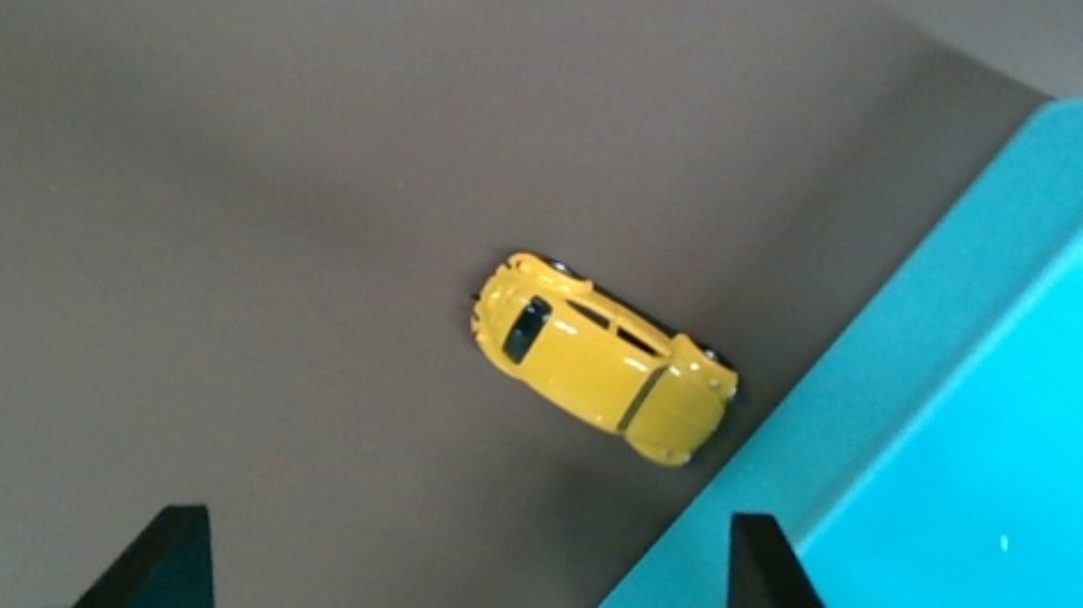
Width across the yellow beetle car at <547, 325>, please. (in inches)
roughly 1.7 in
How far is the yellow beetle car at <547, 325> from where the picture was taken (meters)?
roughly 0.321 m
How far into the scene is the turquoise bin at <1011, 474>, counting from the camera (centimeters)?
roughly 35.4 cm
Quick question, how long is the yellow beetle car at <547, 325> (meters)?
roughly 0.103 m
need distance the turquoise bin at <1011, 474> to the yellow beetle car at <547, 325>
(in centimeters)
roughly 20.1 cm
